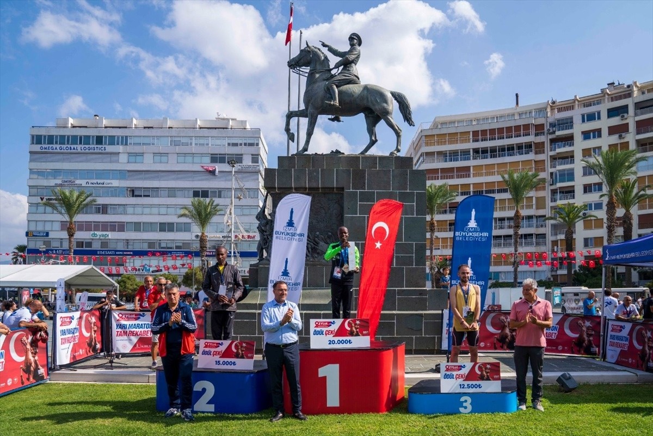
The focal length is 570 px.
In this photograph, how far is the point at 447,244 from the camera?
2830 inches

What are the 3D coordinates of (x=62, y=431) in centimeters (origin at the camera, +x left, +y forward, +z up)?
(314, 676, -254)

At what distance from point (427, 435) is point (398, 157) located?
8.84m

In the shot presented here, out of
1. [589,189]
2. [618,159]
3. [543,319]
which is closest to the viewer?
[543,319]

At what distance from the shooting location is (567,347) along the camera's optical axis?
45.1ft

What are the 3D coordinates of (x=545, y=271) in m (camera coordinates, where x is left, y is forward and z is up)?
(-25.28, 65.56, -6.22)

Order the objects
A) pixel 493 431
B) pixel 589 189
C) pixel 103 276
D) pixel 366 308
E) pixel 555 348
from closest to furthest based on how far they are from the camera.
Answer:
pixel 493 431
pixel 366 308
pixel 555 348
pixel 103 276
pixel 589 189

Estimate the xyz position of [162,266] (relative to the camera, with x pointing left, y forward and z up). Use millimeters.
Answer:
(20365, 70500, -6012)

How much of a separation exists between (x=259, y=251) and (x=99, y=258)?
64028 mm

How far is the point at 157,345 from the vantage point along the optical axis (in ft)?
36.6

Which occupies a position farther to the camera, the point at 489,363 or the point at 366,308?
the point at 366,308

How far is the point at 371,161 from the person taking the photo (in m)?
14.1

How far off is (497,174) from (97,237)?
51118 mm

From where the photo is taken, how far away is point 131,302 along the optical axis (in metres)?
55.9

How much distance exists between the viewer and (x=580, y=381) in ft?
32.1

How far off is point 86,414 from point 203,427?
75.1 inches

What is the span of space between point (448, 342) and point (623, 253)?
4695mm

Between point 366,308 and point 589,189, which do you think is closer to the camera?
point 366,308

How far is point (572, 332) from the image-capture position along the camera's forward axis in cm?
1373

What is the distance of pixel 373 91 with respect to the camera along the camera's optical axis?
14.6 m

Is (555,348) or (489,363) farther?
(555,348)

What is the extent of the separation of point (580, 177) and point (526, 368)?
63.2 meters

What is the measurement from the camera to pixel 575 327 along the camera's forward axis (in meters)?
13.7
